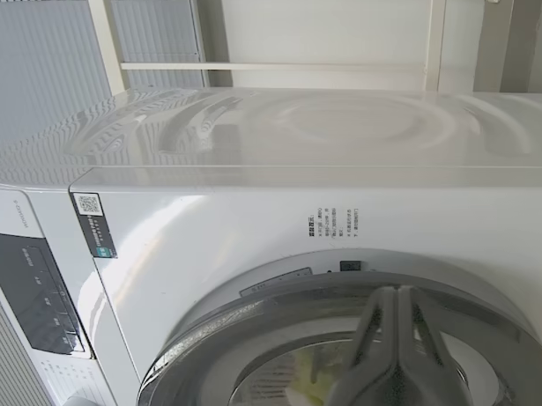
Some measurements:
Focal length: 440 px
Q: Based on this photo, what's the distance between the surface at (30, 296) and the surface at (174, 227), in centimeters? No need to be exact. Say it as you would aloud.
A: Seventeen centimetres
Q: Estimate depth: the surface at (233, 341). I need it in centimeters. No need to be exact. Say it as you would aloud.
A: Thirty-nine centimetres
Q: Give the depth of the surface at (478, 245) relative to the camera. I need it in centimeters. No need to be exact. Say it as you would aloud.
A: Thirty-six centimetres
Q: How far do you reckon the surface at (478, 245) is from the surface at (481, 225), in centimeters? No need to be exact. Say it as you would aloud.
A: Two centimetres
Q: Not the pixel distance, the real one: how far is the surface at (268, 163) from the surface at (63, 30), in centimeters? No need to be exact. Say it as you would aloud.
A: Eighty-one centimetres
